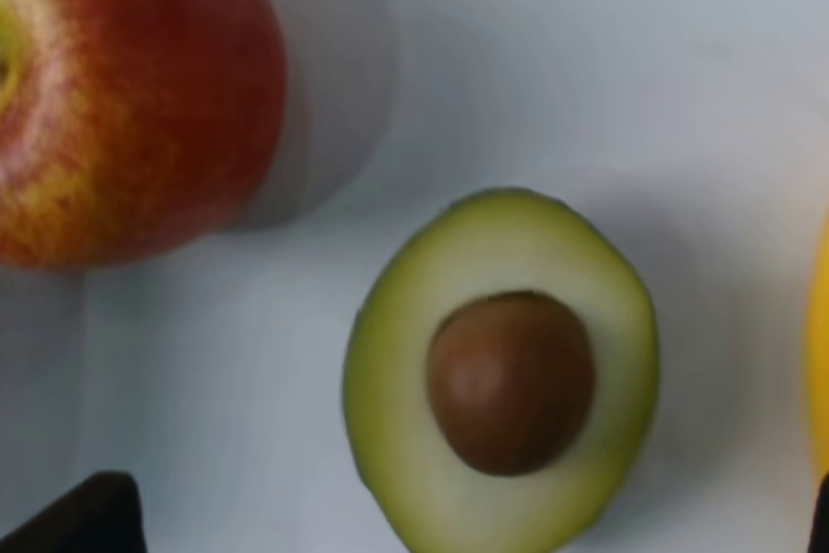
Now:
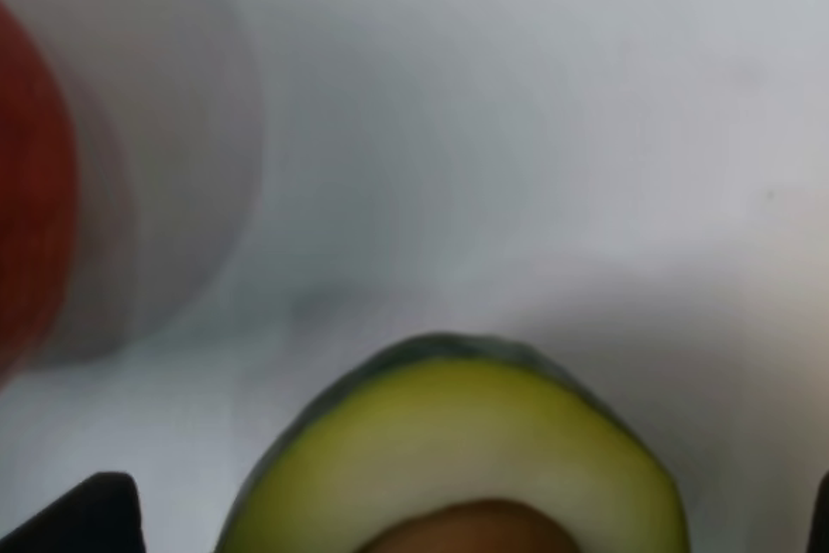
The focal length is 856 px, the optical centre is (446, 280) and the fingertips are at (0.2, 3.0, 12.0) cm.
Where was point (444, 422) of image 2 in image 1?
[502, 234]
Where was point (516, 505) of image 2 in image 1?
[546, 296]
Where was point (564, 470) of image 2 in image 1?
[577, 274]
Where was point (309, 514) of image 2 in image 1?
[419, 289]
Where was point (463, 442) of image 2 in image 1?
[513, 249]
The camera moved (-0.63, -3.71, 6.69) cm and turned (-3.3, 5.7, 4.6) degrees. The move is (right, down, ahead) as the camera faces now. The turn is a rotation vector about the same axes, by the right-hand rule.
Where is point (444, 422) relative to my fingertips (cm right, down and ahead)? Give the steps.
In image 1: (502, 234)
Lens distortion: small
Without the rotation = (502, 234) rotated by (3.3, -5.7, -4.6) degrees = (411, 184)
Parallax in y = 184 − 422 = -238 px
Pixels from centre = 184 − 280 = -96 px
Depth = (focal length × move down − pixels from centre × move ahead) ÷ parallax = (856 × (-3.71) − (-96) × 6.69) ÷ (-238) = (-3175.76 − (-642.24)) ÷ (-238) = -2533.52 ÷ (-238) = 10.6 cm
Right of the camera = (x − centre x) × depth ÷ focal length = (444 − 446) × 10.6 ÷ 856 = 0.0 cm
Down from the camera = (y − centre y) × depth ÷ focal length = (422 − 280) × 10.6 ÷ 856 = 1.8 cm
From the fingertips = (right, down, depth) − fingertips = (0.0, 1.8, 10.6) − (0.2, 3.0, 12.0) = (-0.2, -1.2, -1.4) cm
Between the fingers? maybe
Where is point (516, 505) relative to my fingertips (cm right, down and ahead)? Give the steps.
In image 1: (546, 296)
Lens distortion: small
Without the rotation = (546, 296) rotated by (3.3, -5.7, -4.6) degrees = (459, 242)
Parallax in y = 242 − 505 = -263 px
Pixels from centre = 242 − 280 = -38 px
Depth = (focal length × move down − pixels from centre × move ahead) ÷ parallax = (856 × (-3.71) − (-38) × 6.69) ÷ (-263) = (-3175.76 − (-254.22)) ÷ (-263) = -2921.54 ÷ (-263) = 11.1 cm
Right of the camera = (x − centre x) × depth ÷ focal length = (516 − 446) × 11.1 ÷ 856 = 0.9 cm
Down from the camera = (y − centre y) × depth ÷ focal length = (505 − 280) × 11.1 ÷ 856 = 2.9 cm
From the fingertips = (right, down, depth) − fingertips = (0.9, 2.9, 11.1) − (0.2, 3.0, 12.0) = (0.7, -0.1, -0.9) cm
Between the fingers? yes
